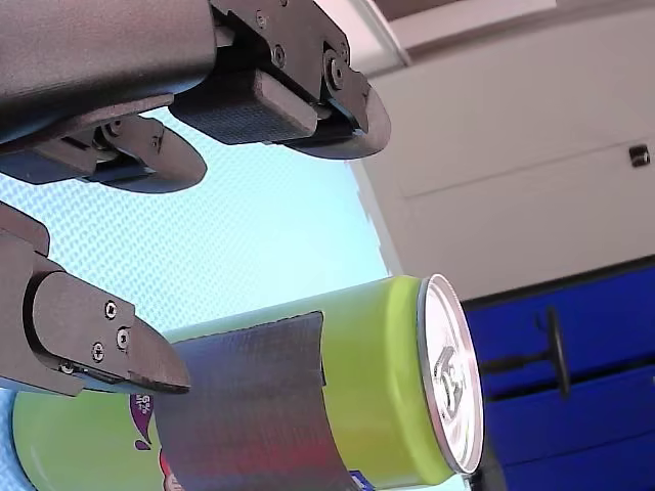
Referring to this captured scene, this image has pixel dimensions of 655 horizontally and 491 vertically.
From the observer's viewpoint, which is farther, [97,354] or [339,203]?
[339,203]

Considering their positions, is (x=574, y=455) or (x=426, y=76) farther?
(x=574, y=455)

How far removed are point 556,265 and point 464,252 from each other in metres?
0.370

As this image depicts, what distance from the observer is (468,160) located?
2.372m

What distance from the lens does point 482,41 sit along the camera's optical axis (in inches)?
85.56

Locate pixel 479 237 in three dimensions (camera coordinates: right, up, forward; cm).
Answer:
(74.6, 15.8, 248.4)

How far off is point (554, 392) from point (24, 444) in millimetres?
2818

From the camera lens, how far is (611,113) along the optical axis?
6.881ft

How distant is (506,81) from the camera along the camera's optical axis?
2208 mm

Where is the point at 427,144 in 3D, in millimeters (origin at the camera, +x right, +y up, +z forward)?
(534, 487, 2407)

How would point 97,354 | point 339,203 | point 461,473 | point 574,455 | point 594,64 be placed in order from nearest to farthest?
point 97,354 < point 461,473 < point 339,203 < point 594,64 < point 574,455

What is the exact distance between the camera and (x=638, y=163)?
2.125 meters

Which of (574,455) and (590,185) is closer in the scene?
(590,185)

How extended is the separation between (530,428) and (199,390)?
9.645 feet

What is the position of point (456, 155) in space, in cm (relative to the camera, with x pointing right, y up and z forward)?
(63.9, 44.5, 238.0)

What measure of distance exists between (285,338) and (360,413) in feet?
0.091

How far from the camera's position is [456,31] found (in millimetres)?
2313

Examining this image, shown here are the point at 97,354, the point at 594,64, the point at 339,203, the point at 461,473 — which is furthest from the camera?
the point at 594,64

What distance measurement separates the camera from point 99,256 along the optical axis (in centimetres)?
28.0

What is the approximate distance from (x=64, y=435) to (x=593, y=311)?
2598 mm

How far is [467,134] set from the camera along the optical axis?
2336 millimetres

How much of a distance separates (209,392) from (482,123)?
2.324m

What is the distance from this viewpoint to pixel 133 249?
30.2cm
